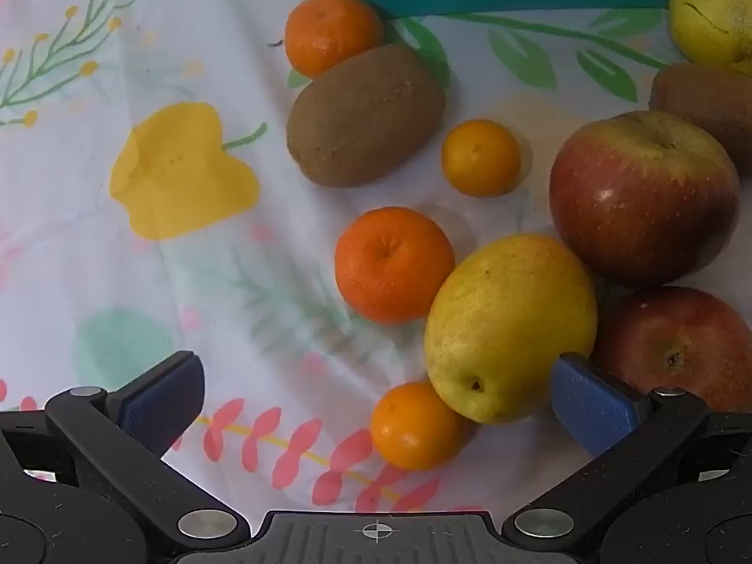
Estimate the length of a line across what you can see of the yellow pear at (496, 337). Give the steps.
Actual span: about 6.2 cm
Edges: (440, 399), (574, 254)
Span in the image = sqrt((574 - 440)^2 + (399 - 254)^2) = 197 px
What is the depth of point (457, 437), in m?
0.18
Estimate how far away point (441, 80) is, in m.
0.26
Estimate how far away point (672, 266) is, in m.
0.17
